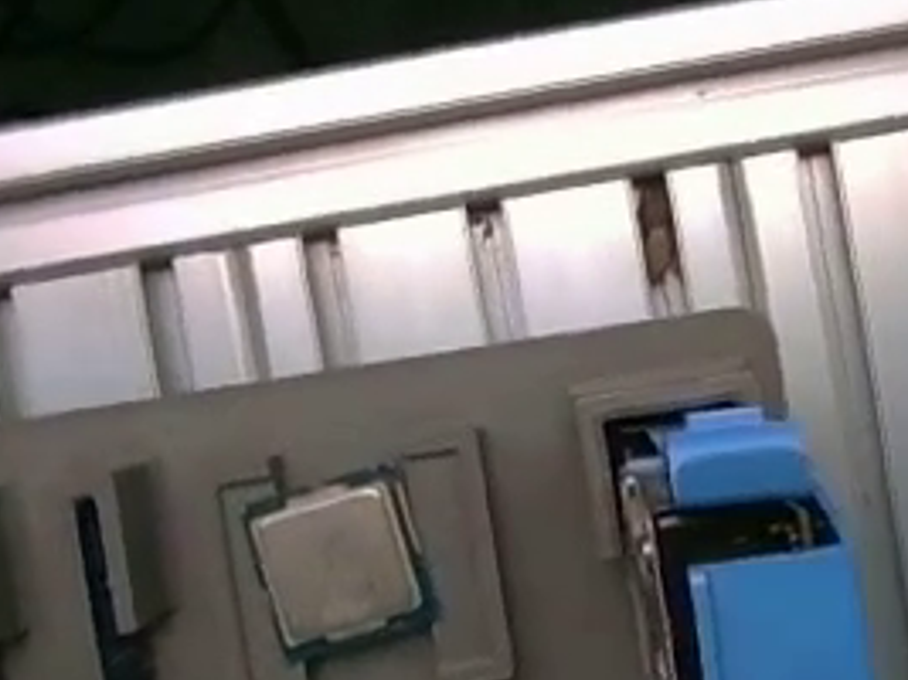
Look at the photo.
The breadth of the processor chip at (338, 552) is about 3.5 cm.
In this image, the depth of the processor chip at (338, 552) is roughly 30.1 cm.
